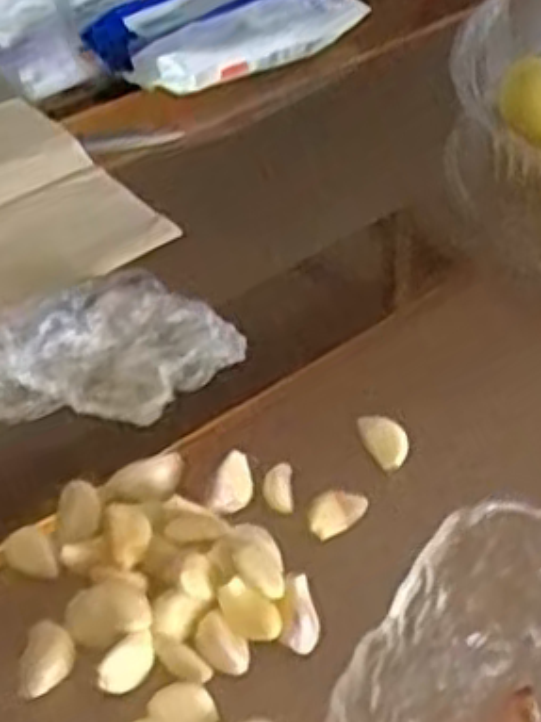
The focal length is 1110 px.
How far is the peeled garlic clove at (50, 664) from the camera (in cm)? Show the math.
Opposite edges: (53, 620), (29, 700)
Real span ≈ 3.1 cm
Span in pixels = √((53 - 29)² + (700 - 620)²) = 84 px
Distance from the camera = focal length × real span / span in pixels = 1110 × 3.1 / 84 = 41.0 cm
